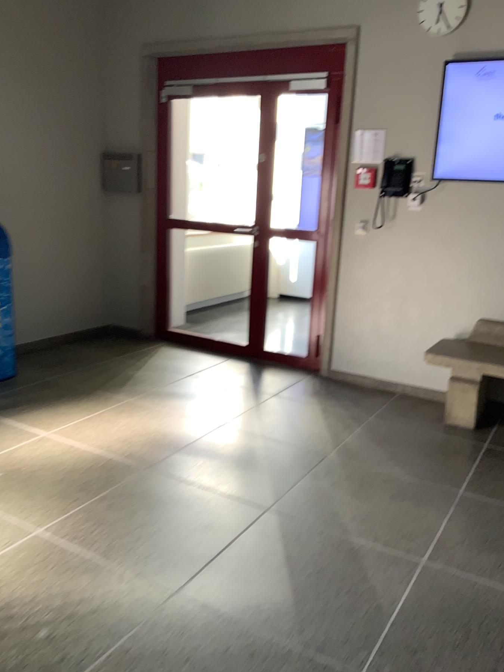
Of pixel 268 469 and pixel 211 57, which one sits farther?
pixel 211 57

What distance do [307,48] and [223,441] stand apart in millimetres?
2824

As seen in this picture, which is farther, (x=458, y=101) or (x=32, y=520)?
(x=458, y=101)

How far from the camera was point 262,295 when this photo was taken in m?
4.85

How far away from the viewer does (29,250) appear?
484cm

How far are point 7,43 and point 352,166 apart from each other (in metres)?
2.70

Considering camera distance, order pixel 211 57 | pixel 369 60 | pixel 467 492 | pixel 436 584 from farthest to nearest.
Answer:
pixel 211 57, pixel 369 60, pixel 467 492, pixel 436 584

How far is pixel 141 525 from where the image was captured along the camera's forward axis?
2511 mm

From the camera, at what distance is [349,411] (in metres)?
3.96

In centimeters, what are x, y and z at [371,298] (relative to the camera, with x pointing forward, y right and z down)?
(435, 87, -27)

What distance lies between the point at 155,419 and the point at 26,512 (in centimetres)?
117

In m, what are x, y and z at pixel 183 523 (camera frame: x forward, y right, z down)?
(2.55, -0.29, 0.79)

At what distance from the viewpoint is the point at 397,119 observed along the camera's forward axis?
402 centimetres

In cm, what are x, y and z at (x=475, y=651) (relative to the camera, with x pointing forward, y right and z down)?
(190, 71, 100)

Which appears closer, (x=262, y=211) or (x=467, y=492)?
(x=467, y=492)

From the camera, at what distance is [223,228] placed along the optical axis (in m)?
4.98

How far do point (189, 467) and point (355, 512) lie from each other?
86 centimetres

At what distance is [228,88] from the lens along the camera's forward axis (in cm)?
470

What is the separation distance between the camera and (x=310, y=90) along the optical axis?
4.40 meters

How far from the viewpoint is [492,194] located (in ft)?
12.5

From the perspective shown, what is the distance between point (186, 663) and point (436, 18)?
380cm

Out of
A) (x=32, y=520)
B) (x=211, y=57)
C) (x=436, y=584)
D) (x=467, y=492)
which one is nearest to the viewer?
(x=436, y=584)

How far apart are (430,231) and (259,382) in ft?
5.25
